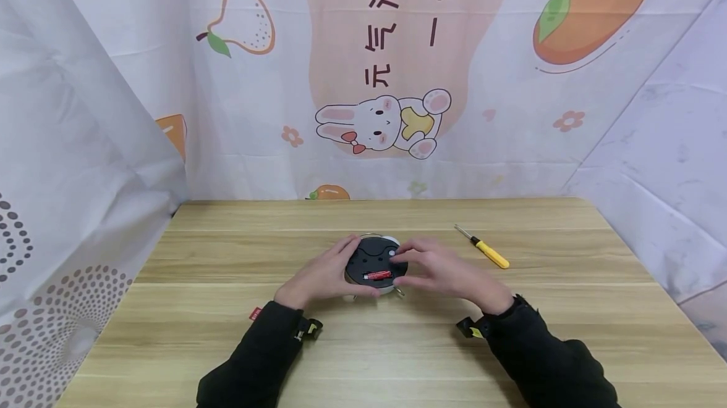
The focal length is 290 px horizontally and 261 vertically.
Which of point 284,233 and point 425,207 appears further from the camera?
point 425,207

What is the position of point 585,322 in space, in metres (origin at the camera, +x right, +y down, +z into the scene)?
(0.373, 0.221, 0.496)

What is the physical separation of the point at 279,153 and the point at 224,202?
23.1 centimetres

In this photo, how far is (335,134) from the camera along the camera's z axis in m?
0.57

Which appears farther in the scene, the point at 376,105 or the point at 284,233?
the point at 284,233

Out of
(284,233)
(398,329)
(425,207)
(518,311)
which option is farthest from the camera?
(425,207)

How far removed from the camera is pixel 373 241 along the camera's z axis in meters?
0.56

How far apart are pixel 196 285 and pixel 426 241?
44.5 cm

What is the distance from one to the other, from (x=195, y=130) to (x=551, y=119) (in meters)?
0.69

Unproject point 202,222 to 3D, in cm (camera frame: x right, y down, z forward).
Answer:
(-37.6, 4.7, 65.6)

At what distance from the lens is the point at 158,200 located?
61.7 cm

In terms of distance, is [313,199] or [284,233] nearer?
[284,233]

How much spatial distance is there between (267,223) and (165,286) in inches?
9.19

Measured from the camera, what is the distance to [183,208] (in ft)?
2.28

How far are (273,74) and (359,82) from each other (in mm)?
147

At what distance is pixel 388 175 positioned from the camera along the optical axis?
0.66 m

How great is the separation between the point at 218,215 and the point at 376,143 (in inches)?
16.39

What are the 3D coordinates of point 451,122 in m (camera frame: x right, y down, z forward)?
(0.164, -0.169, 0.549)

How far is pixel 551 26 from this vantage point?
436 millimetres

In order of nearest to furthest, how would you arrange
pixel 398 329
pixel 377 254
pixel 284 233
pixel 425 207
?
1. pixel 398 329
2. pixel 377 254
3. pixel 284 233
4. pixel 425 207

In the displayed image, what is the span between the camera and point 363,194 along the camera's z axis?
71.4 cm

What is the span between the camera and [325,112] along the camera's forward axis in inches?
20.92

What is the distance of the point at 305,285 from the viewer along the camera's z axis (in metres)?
0.43
